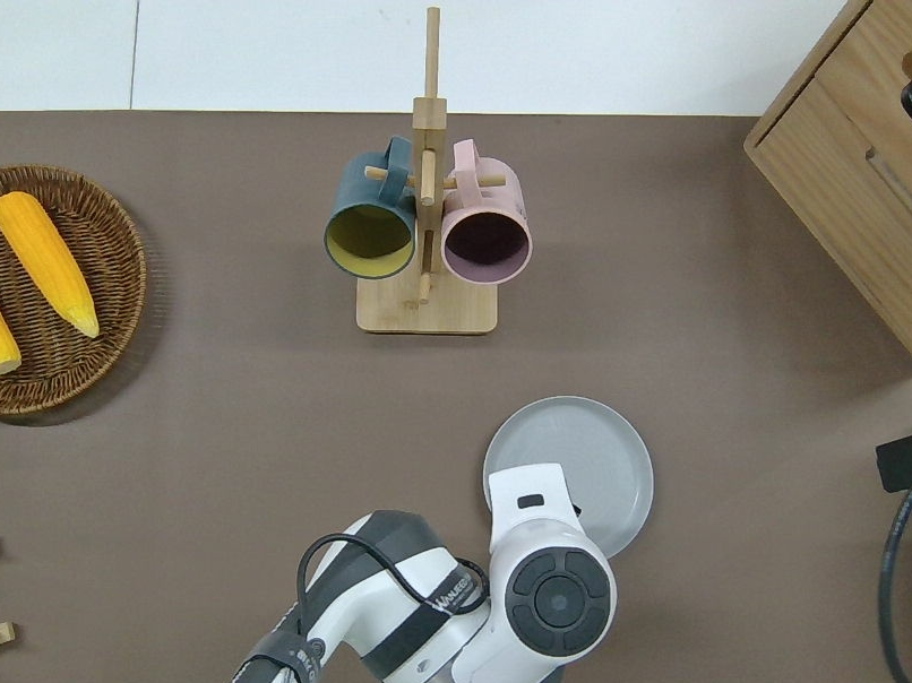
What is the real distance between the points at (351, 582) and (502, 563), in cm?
10.2
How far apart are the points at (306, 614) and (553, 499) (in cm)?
23.9
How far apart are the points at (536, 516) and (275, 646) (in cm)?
24.8
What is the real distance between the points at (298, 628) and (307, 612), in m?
0.01
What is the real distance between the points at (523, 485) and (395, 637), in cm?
18.1
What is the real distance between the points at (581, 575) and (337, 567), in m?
0.16
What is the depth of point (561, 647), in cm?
49.3
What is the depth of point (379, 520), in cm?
55.5
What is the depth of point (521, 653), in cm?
49.8
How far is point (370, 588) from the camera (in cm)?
52.6
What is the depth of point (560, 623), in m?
0.49
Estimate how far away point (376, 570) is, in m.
0.53
